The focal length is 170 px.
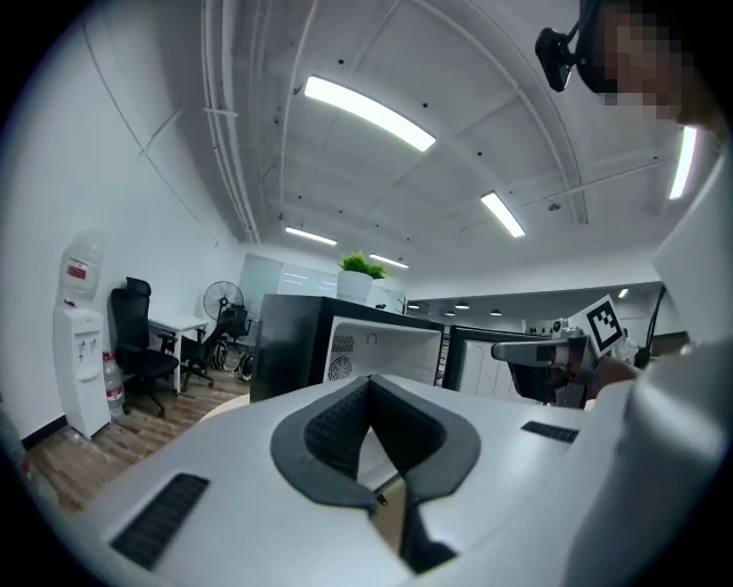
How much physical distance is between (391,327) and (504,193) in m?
3.56

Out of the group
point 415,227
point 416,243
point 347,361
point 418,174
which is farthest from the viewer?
point 416,243

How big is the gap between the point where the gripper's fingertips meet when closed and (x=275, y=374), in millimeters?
260

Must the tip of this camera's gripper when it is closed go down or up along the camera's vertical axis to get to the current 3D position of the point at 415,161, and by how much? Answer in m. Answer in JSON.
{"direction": "up", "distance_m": 2.095}

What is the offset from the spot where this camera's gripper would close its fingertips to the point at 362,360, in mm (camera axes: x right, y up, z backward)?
(-21, -166, -418)

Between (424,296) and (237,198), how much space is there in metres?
5.03

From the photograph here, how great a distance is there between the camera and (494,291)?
3393 millimetres

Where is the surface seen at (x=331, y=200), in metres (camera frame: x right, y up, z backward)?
(-0.779, 2.051, -3.529)

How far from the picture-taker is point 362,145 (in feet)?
6.95

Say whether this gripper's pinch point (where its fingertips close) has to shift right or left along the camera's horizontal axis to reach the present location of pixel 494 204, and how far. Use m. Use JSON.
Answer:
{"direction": "right", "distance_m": 1.597}

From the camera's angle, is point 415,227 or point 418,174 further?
point 415,227

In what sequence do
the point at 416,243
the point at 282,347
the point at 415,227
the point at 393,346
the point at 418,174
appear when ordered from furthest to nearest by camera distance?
the point at 416,243 > the point at 415,227 > the point at 418,174 > the point at 393,346 > the point at 282,347

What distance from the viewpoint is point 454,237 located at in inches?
160.02

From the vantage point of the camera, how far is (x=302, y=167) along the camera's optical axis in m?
2.65

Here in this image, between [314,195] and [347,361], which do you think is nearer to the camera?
[347,361]

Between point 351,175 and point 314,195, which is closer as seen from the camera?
point 351,175

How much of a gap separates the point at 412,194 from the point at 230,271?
4.41m

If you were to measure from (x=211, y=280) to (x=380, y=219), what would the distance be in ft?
12.95

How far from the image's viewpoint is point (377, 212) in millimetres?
3793

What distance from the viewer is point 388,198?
10.735 feet

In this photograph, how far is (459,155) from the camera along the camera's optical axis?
193.2 centimetres

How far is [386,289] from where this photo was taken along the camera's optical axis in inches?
225.55

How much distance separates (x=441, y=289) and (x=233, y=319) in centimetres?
474.2

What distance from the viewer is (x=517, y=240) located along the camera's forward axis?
3007 mm

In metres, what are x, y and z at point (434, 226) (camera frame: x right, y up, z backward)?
(1.642, 1.585, -3.848)

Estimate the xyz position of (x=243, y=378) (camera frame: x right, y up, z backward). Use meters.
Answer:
(-1.627, -1.150, -1.848)

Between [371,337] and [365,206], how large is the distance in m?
3.72
